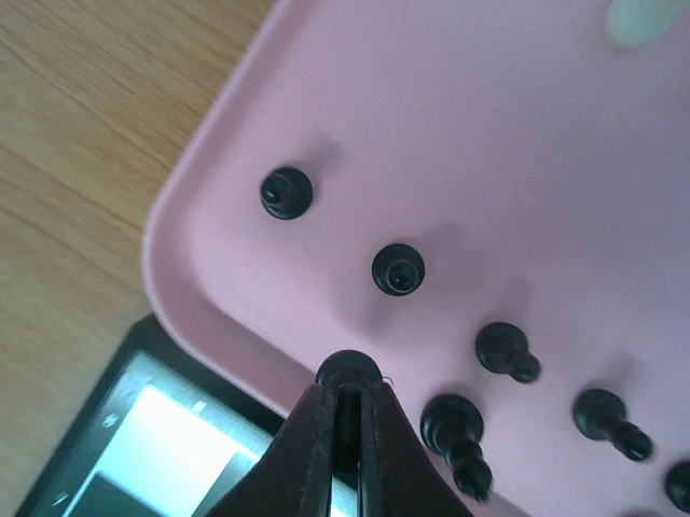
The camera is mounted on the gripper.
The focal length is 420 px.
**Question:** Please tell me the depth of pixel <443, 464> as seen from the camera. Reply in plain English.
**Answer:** Measured from the camera, pixel <443, 464> is 13.3 cm away.

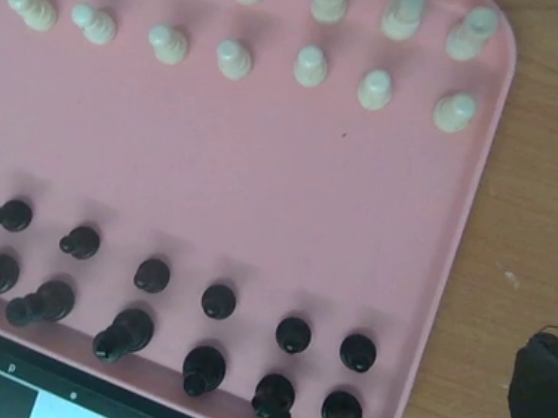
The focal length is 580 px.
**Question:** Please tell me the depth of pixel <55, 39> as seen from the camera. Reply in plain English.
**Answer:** Measured from the camera, pixel <55, 39> is 27.7 cm away.

